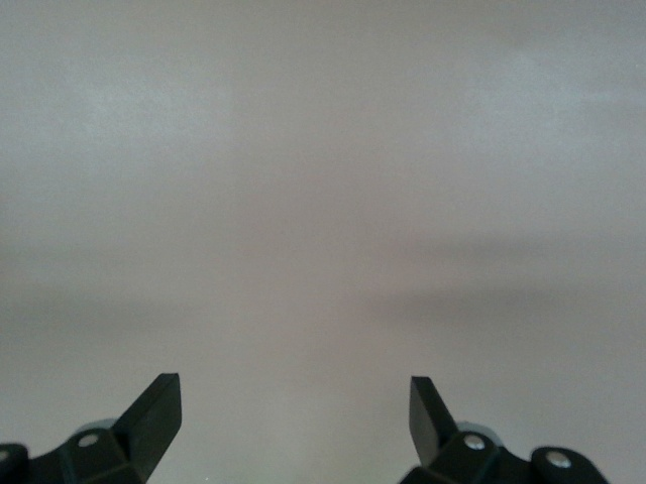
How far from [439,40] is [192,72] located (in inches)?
12.25

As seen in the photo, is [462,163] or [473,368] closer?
[462,163]

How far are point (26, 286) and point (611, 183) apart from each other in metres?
0.81

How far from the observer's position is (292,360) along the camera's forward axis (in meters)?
0.56

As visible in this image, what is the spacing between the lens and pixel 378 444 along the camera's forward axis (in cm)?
58.9

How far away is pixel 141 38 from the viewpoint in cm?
47.6

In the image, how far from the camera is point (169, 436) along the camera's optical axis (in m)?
0.14

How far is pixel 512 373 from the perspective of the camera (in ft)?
1.87

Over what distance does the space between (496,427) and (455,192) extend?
1.191 feet

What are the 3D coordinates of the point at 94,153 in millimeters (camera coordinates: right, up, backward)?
(-299, 116, -500)

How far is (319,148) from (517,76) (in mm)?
268

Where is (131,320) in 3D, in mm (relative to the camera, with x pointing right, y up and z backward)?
(-271, -107, -543)

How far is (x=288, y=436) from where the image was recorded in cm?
58.4

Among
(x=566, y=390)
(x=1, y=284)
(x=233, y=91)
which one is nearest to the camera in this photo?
(x=233, y=91)

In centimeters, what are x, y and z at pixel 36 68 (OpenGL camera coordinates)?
(-35.8, 21.8, -48.0)

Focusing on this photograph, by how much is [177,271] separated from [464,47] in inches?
18.69

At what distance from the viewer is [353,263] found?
0.54 meters

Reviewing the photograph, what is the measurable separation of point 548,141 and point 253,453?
610 mm

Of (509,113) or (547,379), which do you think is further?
(547,379)

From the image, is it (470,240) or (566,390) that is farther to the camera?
(566,390)

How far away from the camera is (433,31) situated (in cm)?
48.2

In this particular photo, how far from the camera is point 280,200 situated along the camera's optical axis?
1.696 feet

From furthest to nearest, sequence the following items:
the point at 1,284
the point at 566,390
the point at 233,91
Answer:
the point at 566,390 → the point at 1,284 → the point at 233,91
